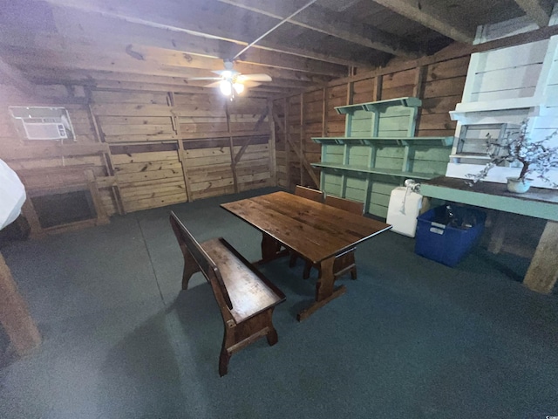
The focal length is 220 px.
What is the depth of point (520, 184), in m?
1.87
